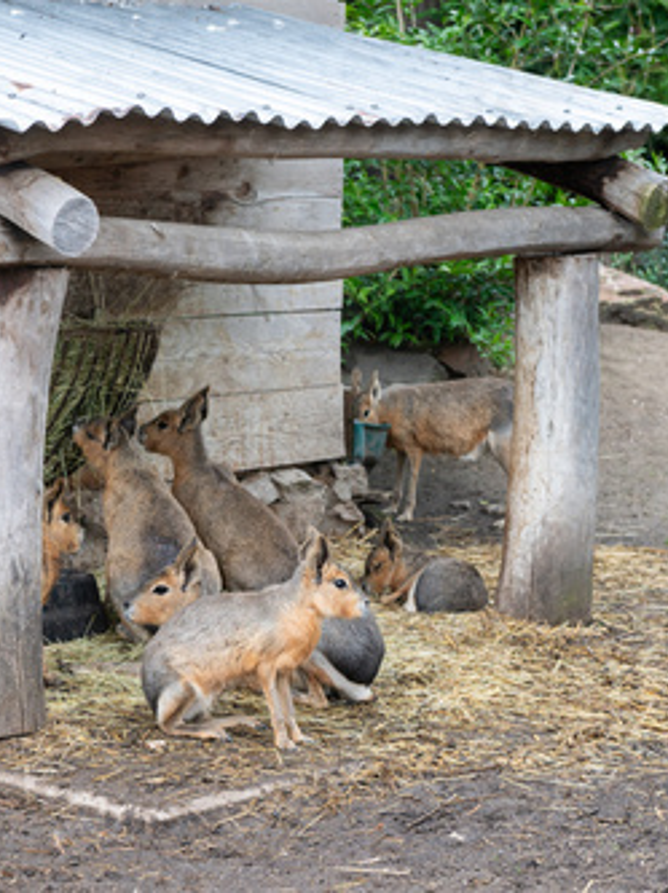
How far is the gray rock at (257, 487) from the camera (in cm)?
920.3
